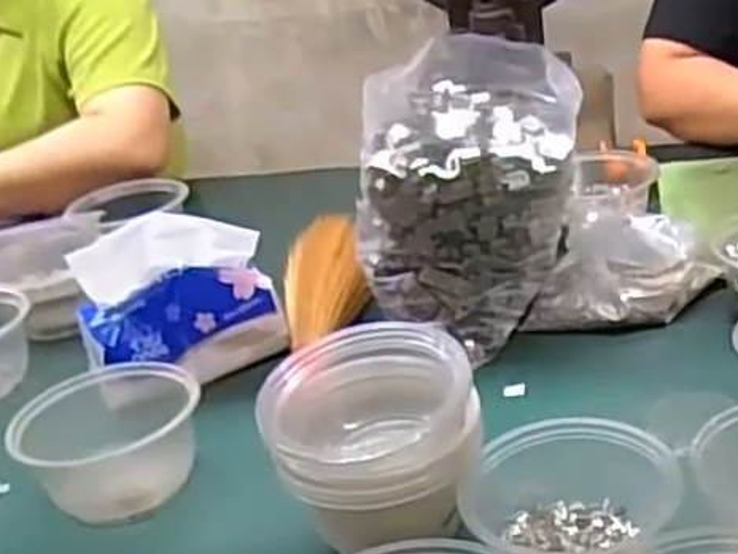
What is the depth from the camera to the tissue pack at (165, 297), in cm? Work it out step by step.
Opposite edges: (77, 311), (283, 312)
Real size across the view ≈ 15.7 cm
Apparent size = √((283 - 77)² + (312 - 311)²) = 206 px
Focal length ≈ 990 px
Distance from the camera = focal length × real size / apparent size = 990 × 15.7 / 206 = 75.5 cm
